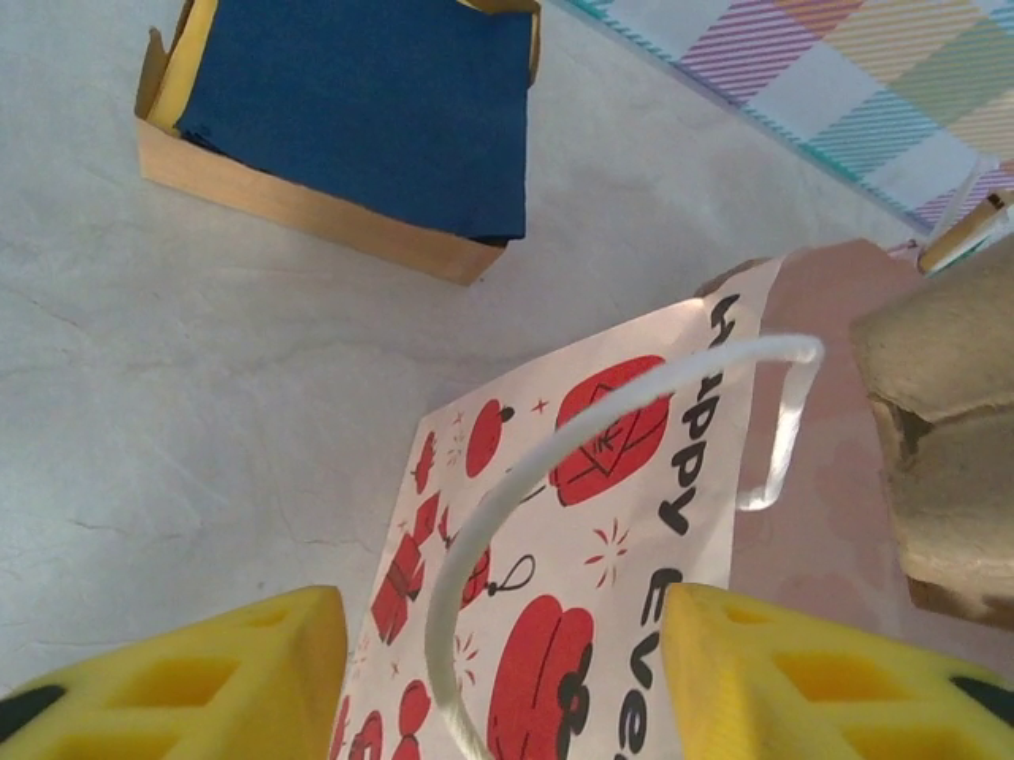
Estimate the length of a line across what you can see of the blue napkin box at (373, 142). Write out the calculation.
True span: about 22.7 cm
Endpoints: (138, 142), (526, 142)
Span in pixels = 526 - 138 = 388 px
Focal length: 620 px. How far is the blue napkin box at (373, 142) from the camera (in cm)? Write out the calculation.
Depth = focal length * true span / span in pixels = 620 * 22.7 / 388 = 36.3 cm
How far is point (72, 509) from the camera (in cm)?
29.8
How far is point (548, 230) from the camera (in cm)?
46.8
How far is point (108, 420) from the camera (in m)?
0.31
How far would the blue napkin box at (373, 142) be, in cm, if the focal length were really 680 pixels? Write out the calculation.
Depth = focal length * true span / span in pixels = 680 * 22.7 / 388 = 39.8 cm
